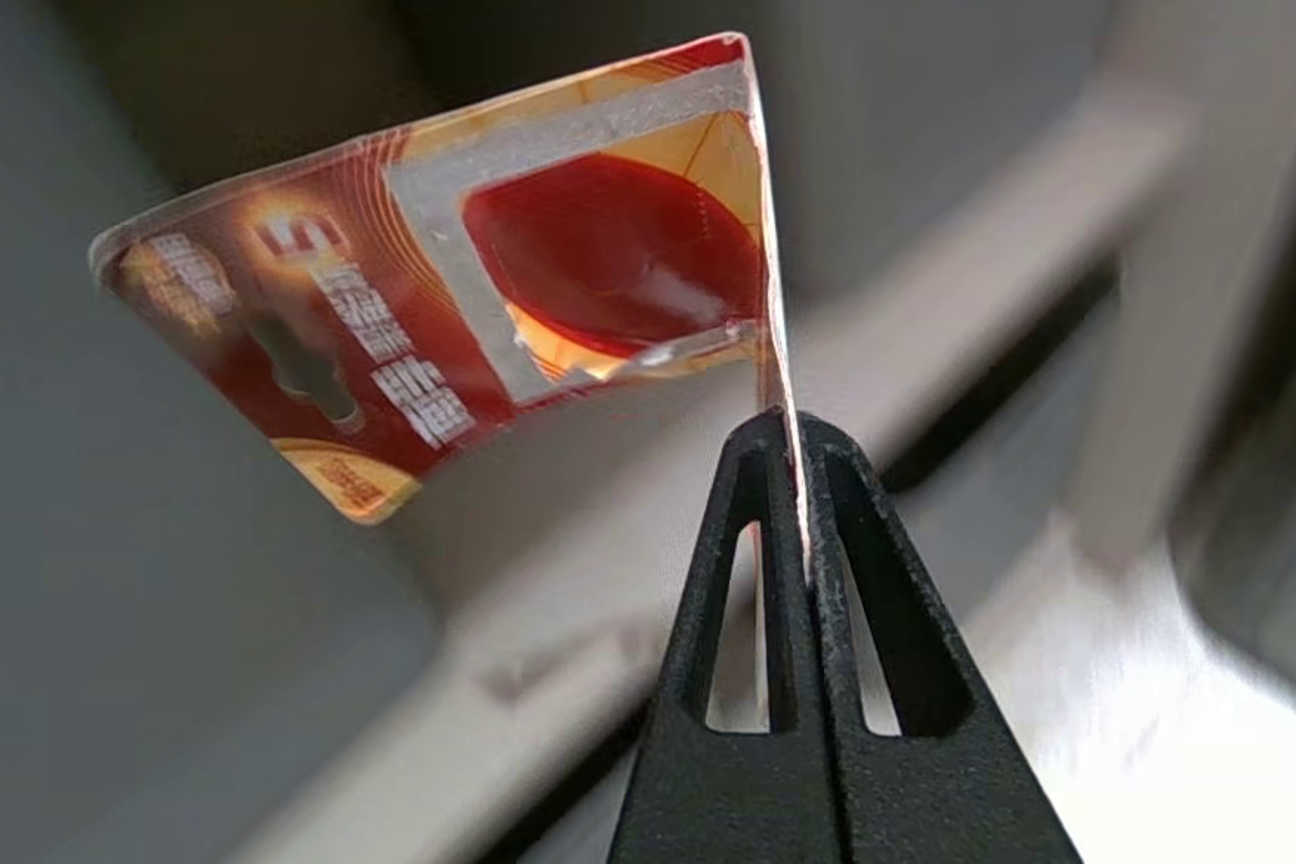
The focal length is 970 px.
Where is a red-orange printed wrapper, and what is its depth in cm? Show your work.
Pixel: (505, 256)
Opposite edges: (212, 380), (768, 200)
Size in pixels = √((768 − 212)² + (380 − 200)²) = 584 px
True size ≈ 9.3 cm
Distance from the camera = focal length × true size / size in pixels = 970 × 9.3 / 584 = 15.4 cm
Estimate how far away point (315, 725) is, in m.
0.340
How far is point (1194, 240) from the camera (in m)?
0.578
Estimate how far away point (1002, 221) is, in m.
0.505
